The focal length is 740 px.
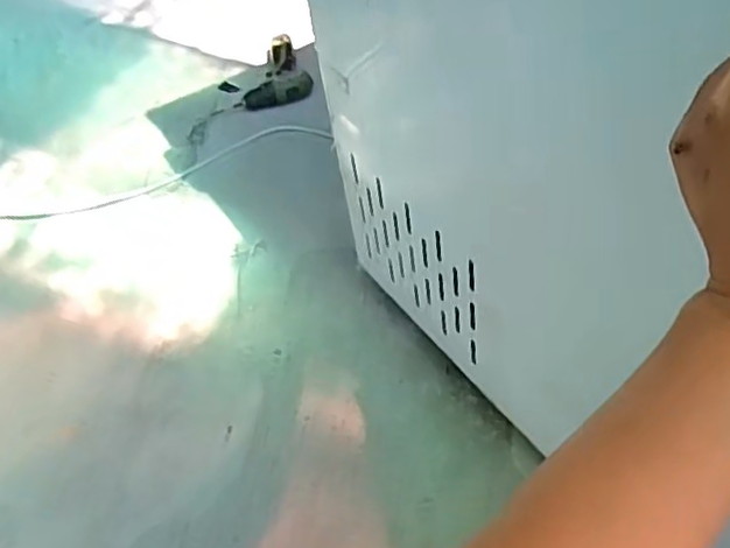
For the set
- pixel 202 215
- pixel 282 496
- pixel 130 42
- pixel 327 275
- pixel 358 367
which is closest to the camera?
pixel 282 496

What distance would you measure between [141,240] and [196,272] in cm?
13.5

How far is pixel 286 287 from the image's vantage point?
3.737 ft

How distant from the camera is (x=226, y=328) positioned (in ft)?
3.62

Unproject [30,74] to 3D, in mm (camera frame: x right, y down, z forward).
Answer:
(-699, -418, 1541)

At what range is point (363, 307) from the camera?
110.1 centimetres

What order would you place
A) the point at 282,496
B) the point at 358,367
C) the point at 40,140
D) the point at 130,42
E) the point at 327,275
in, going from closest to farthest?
the point at 282,496 < the point at 358,367 < the point at 327,275 < the point at 40,140 < the point at 130,42

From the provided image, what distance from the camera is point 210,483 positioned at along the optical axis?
0.95 m

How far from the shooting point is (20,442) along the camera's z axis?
3.287 ft

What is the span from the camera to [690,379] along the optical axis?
26.0 cm

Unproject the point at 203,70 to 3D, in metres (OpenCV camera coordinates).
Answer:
(-0.332, -0.418, 1.513)

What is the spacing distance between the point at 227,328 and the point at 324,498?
12.32 inches

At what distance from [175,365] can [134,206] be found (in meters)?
0.36

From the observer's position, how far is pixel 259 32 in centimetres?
158.3

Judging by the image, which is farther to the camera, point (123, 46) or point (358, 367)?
point (123, 46)

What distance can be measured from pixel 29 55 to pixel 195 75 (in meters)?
0.40

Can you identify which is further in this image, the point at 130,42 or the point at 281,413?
the point at 130,42

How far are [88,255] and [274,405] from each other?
0.45m

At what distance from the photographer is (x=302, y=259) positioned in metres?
1.16

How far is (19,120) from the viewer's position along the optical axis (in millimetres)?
1439

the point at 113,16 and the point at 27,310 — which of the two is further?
the point at 113,16

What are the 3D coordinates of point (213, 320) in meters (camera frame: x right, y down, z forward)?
(-0.229, 0.070, 1.119)

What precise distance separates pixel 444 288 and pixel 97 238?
68.6 centimetres
